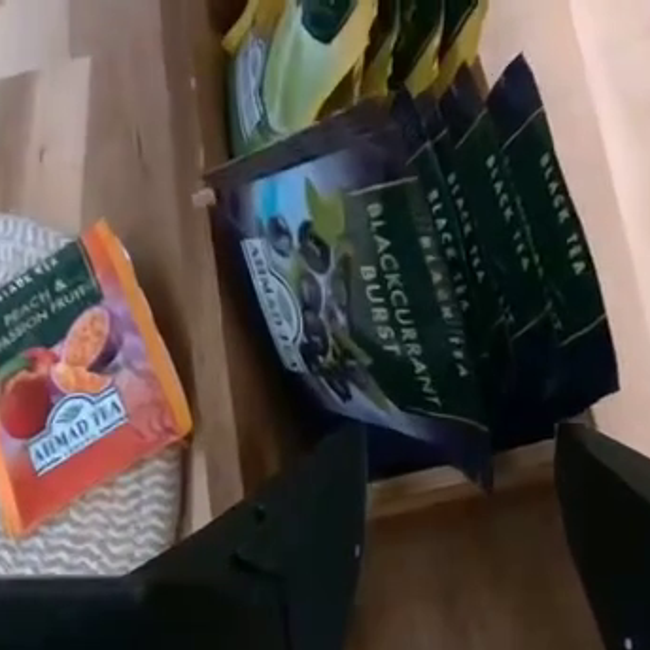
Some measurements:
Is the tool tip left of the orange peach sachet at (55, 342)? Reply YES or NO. NO.
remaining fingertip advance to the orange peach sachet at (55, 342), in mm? About 79 mm, forward only.
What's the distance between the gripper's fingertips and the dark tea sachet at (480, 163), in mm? My estimate: 52 mm.
